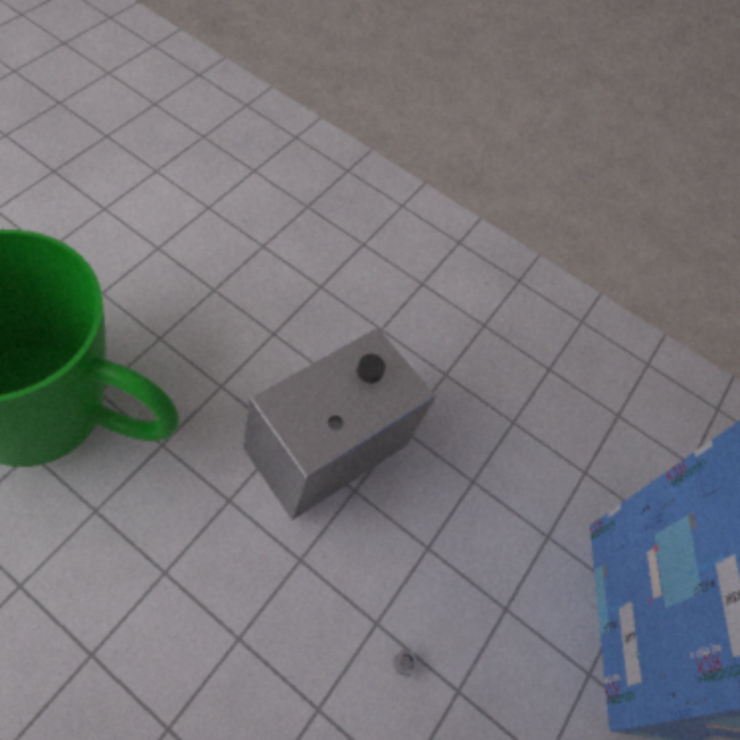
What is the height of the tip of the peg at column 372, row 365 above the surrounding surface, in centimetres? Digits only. 0.6
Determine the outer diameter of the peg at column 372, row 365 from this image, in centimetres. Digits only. 1.3
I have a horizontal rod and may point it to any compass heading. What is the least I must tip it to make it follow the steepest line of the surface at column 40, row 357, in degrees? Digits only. 1
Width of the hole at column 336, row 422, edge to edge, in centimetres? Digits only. 0.8
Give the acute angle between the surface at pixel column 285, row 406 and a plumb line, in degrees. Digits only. 90
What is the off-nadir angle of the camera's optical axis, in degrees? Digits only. 32
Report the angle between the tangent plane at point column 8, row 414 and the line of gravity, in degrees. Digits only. 3
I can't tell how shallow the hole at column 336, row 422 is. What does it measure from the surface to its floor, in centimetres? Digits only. 0.5
